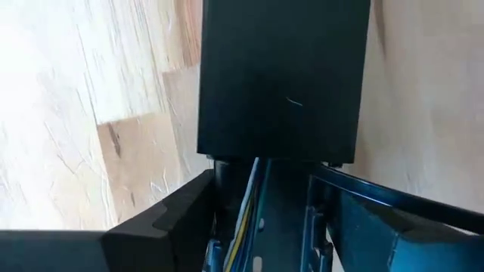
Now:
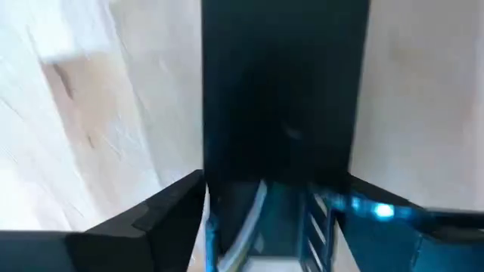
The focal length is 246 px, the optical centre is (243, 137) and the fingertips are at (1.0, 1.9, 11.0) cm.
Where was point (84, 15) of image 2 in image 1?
[140, 83]
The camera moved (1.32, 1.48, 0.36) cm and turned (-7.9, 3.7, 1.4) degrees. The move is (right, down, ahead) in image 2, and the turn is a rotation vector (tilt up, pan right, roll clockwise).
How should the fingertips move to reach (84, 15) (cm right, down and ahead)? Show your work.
In image 1: (140, 83)
Lens distortion: small
With the camera's turn undone = (140, 83) rotated by (7.9, -3.7, -1.4) degrees = (114, 47)
Parallax in y = 47 - 15 = 32 px
Pixels from centre = 47 - 137 = -90 px
Depth = (focal length * move down - pixels from centre * move ahead) / parallax = (246 * 1.48 - (-90) * 0.36) / 32 = (364.08 - (-32.4)) / 32 = 396.48 / 32 = 12.4 cm
Right of the camera ~ -8.2 cm
Down from the camera ~ -6.3 cm
Offset = (right, down, depth) - fingertips = (-8.2, -6.3, 12.4) - (1.0, 1.9, 11.0) = (-9.2, -8.2, 1.4) cm
If I closed now, would that point be between the fingertips? no
